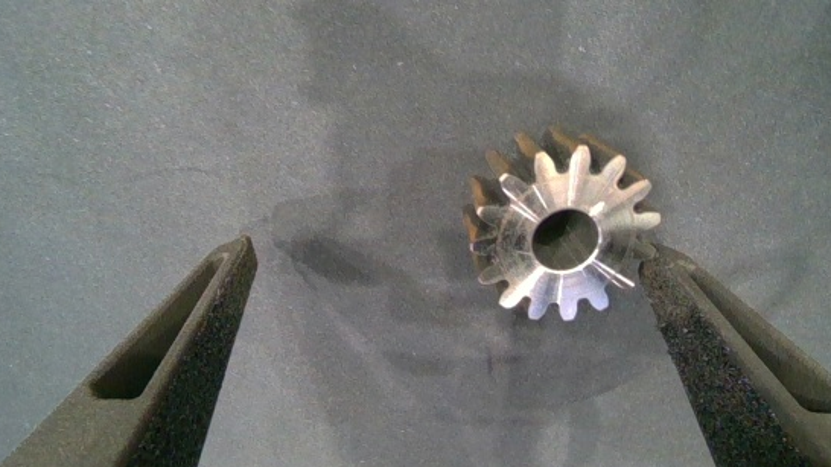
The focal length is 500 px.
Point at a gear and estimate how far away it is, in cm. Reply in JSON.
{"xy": [556, 244], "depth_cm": 11.2}
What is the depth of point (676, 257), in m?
0.112
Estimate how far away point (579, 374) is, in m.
0.160
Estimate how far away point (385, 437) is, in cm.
17.2
